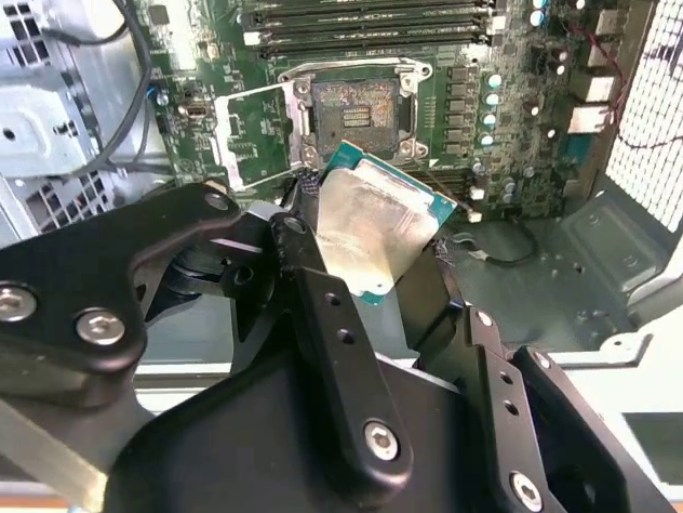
Q1. Is the gap between the camera and the spot at pixel (195, 347) smaller than 110 millimetres? Format: JSON
A1. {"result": false}

Q2. How do the small flat square cpu seen at (373, 228) and the spot at pixel (110, 125) compare, which is closer to the camera? Format: JSON
A2. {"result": "small flat square cpu seen at (373, 228)"}

Q3. What depth does the camera see the spot at pixel (583, 180) at? Answer in mm. Format: JSON
A3. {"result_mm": 302}

Q4. Quick one: depth of the spot at pixel (656, 252)? Answer in mm. Format: JSON
A4. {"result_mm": 226}

Q5. Report the depth value at the spot at pixel (364, 106). Answer in mm. Format: JSON
A5. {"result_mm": 292}

Q6. Order the spot at pixel (19, 61) and the spot at pixel (193, 255) by distance to the camera: which is closest? Format: JSON
A6. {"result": "spot at pixel (193, 255)"}

Q7. What is the distance between the spot at pixel (19, 61) and the small flat square cpu seen at (373, 228), measured point to point? Answer in mm. Format: JSON
A7. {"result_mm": 263}

